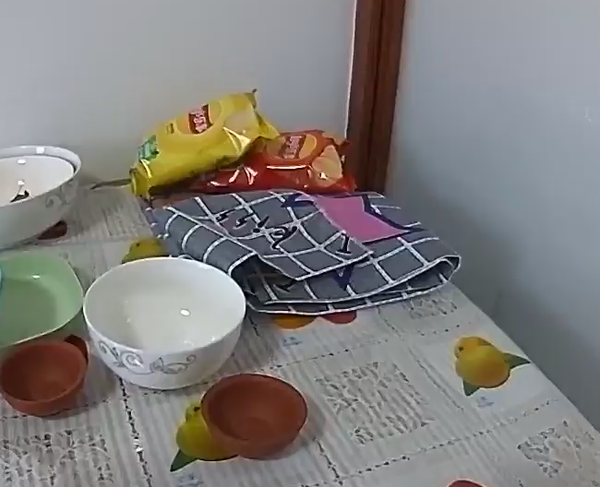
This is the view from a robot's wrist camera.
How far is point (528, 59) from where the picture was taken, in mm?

601

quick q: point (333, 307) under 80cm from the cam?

yes

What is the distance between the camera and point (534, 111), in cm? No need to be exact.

61

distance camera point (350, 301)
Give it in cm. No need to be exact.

53

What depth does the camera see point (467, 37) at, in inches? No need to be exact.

27

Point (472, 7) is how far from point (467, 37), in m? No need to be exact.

0.04

